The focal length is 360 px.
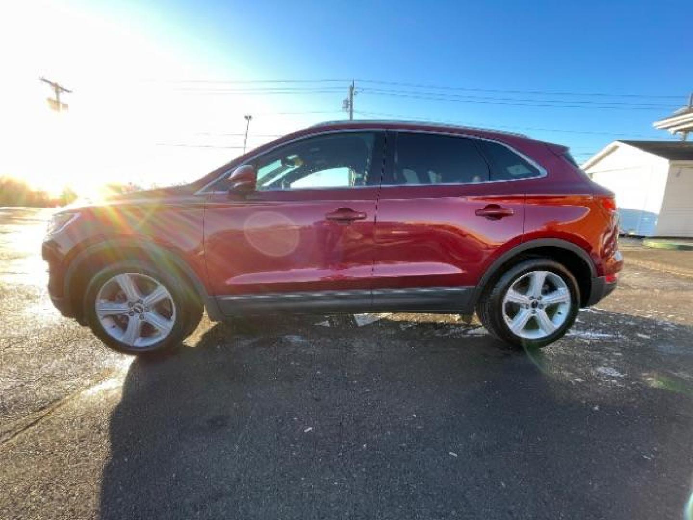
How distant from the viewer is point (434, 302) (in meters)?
2.95

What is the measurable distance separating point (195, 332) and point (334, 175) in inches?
78.8

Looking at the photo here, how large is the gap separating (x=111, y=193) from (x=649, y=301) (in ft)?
20.9

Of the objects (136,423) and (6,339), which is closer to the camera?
(136,423)

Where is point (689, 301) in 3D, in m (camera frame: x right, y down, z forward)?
(4.58, 0.56, 4.81)

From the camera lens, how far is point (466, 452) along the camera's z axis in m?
1.92

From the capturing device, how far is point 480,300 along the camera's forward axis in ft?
10.2

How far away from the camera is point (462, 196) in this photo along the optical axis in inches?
110

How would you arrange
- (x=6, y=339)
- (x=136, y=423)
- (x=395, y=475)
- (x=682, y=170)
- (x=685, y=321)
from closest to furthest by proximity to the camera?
(x=395, y=475)
(x=136, y=423)
(x=6, y=339)
(x=685, y=321)
(x=682, y=170)

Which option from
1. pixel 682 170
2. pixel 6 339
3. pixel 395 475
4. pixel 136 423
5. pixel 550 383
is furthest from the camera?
pixel 682 170

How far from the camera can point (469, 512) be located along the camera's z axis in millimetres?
1565

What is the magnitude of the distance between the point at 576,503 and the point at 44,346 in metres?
3.88

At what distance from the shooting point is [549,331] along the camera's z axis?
3.10 metres

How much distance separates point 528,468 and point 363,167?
224 centimetres

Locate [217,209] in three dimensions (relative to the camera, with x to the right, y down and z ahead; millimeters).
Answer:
(-974, -380, 2727)

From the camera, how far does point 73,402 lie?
2.31 metres

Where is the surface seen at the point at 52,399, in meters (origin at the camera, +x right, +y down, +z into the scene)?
(-1.91, 0.90, 2.34)

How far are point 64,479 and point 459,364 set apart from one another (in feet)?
8.32

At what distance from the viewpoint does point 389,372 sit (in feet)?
9.02

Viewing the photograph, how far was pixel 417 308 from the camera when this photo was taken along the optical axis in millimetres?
2965

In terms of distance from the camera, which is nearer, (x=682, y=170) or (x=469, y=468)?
(x=469, y=468)

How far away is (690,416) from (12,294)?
21.6 ft

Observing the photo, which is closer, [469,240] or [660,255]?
[469,240]
